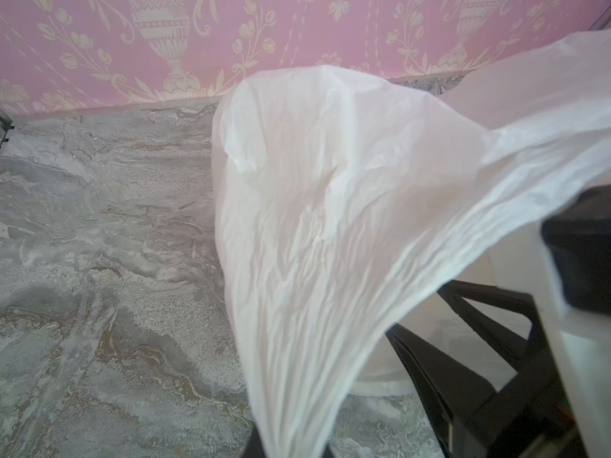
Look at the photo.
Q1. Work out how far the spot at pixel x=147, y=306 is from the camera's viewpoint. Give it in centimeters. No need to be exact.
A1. About 28 cm.

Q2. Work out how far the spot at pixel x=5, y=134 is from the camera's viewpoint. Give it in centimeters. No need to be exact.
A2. About 38 cm.

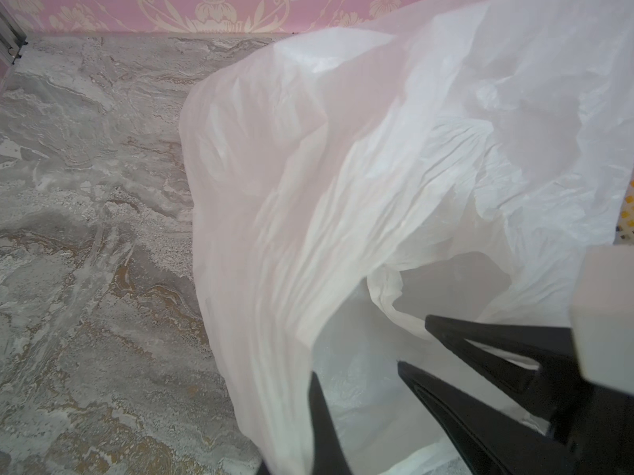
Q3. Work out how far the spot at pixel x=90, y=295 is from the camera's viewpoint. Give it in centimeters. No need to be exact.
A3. About 25 cm.

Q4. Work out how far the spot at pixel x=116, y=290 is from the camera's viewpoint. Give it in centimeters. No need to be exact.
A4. About 25 cm.

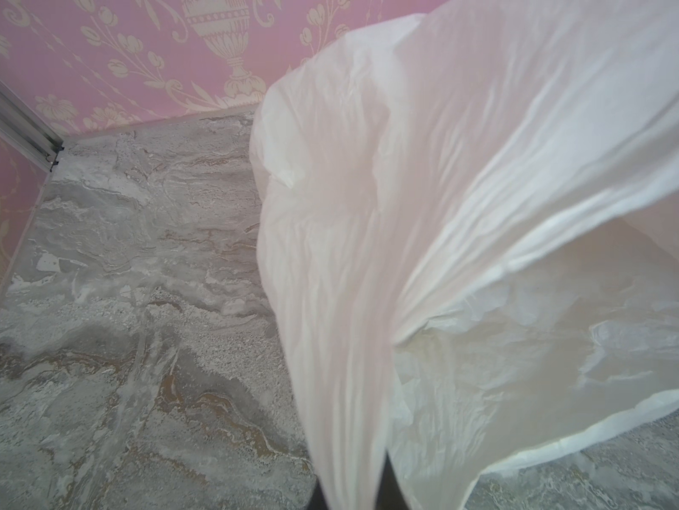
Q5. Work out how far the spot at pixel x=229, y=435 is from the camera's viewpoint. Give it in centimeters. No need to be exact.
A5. About 25 cm.

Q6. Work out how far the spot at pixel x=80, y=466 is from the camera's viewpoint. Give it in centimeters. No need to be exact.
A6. About 26 cm.

